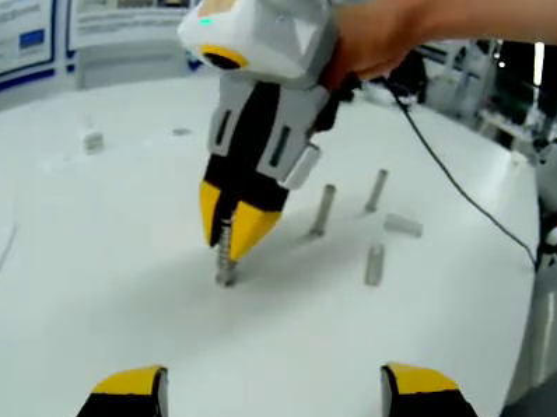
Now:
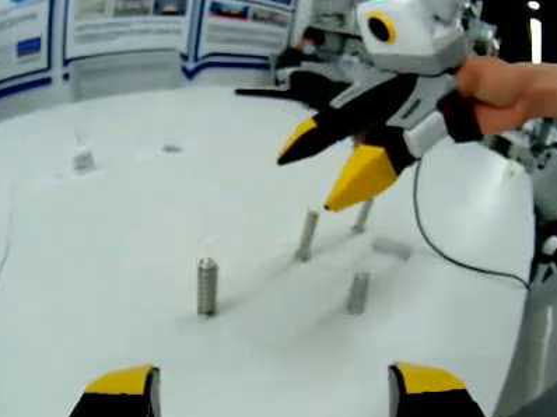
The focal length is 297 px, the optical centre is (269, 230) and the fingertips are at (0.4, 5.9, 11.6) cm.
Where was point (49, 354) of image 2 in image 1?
[56, 336]
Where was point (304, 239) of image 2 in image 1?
[320, 215]
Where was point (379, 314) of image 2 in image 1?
[395, 286]
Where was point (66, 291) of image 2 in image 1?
[74, 270]
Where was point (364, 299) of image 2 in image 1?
[380, 271]
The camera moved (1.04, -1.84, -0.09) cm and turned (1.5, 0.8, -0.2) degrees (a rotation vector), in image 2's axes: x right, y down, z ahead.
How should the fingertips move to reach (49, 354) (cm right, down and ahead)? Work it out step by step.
Same point in image 1: (56, 336)
Lens distortion: too large to triangulate
Depth ≈ 17.3 cm
Right of the camera ≈ -17.5 cm
Down from the camera ≈ 9.9 cm
Offset = (right, down, depth) - fingertips = (-17.5, 9.9, 17.3) - (0.4, 5.9, 11.6) = (-17.9, 4.0, 5.7) cm
Would the fingertips close on that exact spot? no
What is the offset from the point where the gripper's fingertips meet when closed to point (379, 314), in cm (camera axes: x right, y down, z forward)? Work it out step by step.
Same point in image 1: (395, 286)
Lens distortion: small
With the camera's turn undone = (395, 286) rotated by (-1.5, -0.8, 0.2) degrees = (391, 294)
Parallax in y = 294 - 314 = -20 px
Pixels from centre = 294 - 230 = 64 px
Depth = (focal length · move down - pixels from centre · move ahead) / parallax = (297 · (-1.84) - 64 · (-0.09)) / (-20) = (-546.48 - (-5.76)) / (-20) = -540.72 / (-20) = 27.0 cm
Right of the camera ≈ 10.9 cm
Down from the camera ≈ 8.3 cm
Offset = (right, down, depth) - fingertips = (10.9, 8.3, 27.0) - (0.4, 5.9, 11.6) = (10.5, 2.4, 15.4) cm
Would the fingertips close on that exact spot? no
